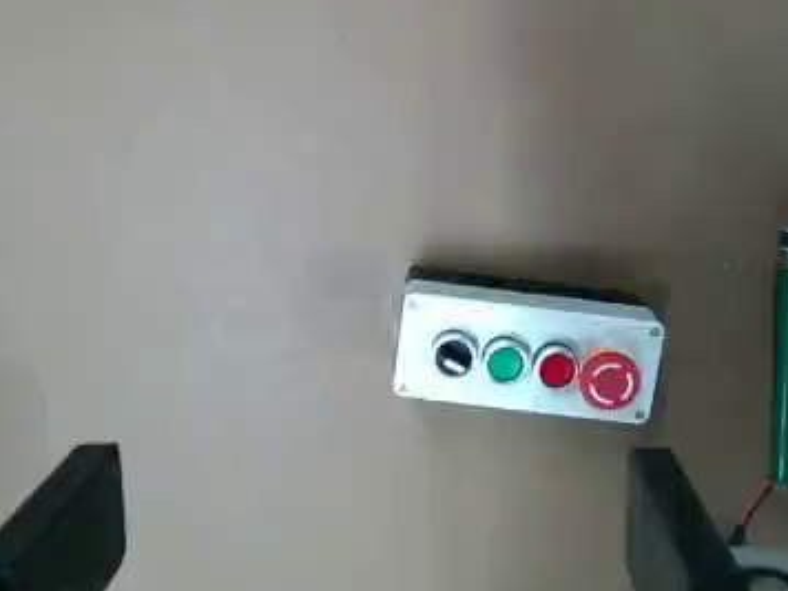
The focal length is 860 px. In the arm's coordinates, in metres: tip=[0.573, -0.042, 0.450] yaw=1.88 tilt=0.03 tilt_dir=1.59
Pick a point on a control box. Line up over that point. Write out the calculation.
Control box: at (527, 364)
Going straight down, the gripper lands at: (407, 167)
Offset right in the picture ≈ 0.077 m
Offset up in the picture ≈ -0.118 m
Picture right, in the arm's axes = (cos(yaw), sin(yaw)) = (cos(1.88), sin(1.88)) = (-0.304, 0.953)
Picture up, in the arm's axes = (-sin(yaw), cos(yaw)) = (-0.953, -0.304)
Move = offset right × picture right + offset up × picture up = 0.077 × (-0.304, 0.953) + (-0.118) × (-0.953, -0.304) = (0.089, 0.109) m
Target = tip + move = (0.573, -0.042) + (0.089, 0.109) = (0.662, 0.067) m
Distance to move = √(0.089² + 0.109²) = 0.141 m
Lined up to begin with (within 0.02 m)? 0.141 ≥ 0.02, so no
